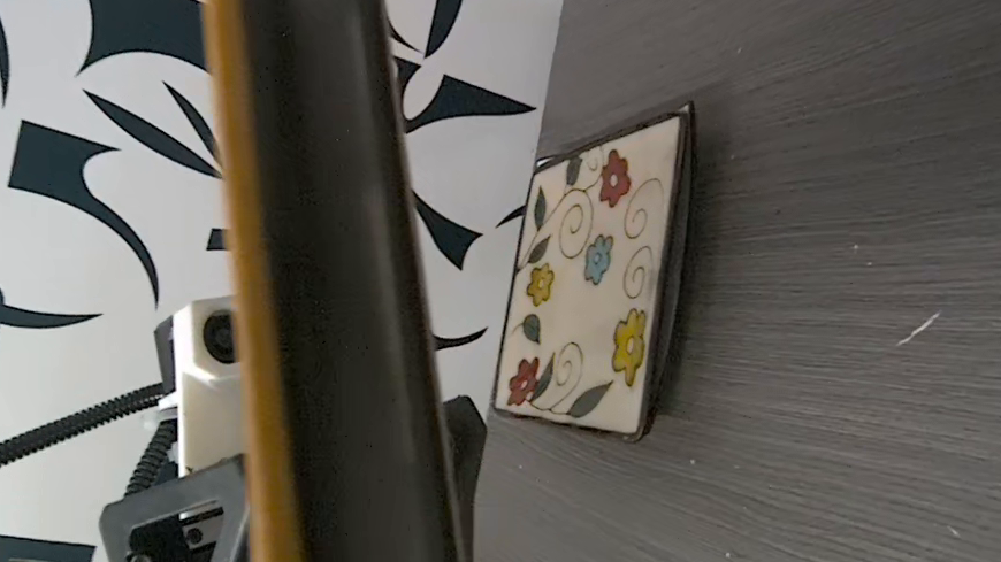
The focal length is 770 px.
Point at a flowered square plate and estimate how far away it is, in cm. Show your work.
Pixel: (606, 195)
Edge pixels: (571, 424), (618, 134)
Apparent size = sqrt((618 - 571)^2 + (424 - 134)^2) = 294 px
Actual size ≈ 21.0 cm
Distance = focal length * actual size / apparent size = 770 * 21.0 / 294 = 55.0 cm
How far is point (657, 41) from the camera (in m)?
0.627
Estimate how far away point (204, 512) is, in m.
0.250
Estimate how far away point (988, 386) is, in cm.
33.0
